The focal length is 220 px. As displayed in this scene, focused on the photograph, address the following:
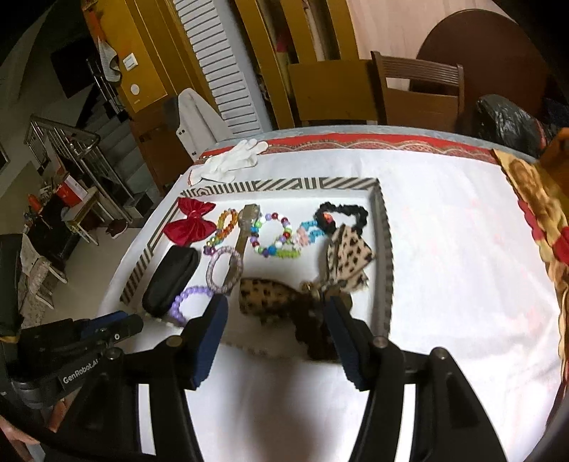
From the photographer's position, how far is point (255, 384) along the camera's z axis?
0.180 meters

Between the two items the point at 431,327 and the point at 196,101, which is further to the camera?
the point at 196,101

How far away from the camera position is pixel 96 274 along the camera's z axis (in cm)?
162.8

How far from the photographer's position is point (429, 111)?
1.807 ft

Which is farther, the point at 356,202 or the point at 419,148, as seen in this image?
the point at 419,148

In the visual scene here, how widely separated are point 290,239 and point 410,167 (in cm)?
25.3

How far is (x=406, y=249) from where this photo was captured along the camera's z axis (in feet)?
0.740

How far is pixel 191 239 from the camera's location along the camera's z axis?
0.309m

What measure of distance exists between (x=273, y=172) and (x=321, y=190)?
125mm

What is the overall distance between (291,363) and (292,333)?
3.0 centimetres

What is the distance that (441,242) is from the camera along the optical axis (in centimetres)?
21.4

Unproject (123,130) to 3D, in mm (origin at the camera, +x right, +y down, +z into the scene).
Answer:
(-2127, -1575, 2210)

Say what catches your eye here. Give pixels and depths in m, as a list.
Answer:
- dark scrunchie (315, 340): 0.164 m
- striped tray (386, 249): 0.204 m
- leopard bow (267, 297): 0.198 m

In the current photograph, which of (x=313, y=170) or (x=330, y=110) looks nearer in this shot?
(x=313, y=170)

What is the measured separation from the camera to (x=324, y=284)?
0.203 m

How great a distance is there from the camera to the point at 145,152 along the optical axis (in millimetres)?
904

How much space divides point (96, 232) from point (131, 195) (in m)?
0.995

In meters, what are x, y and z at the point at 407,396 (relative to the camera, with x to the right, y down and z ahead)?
(0.120, 0.140, 0.133)
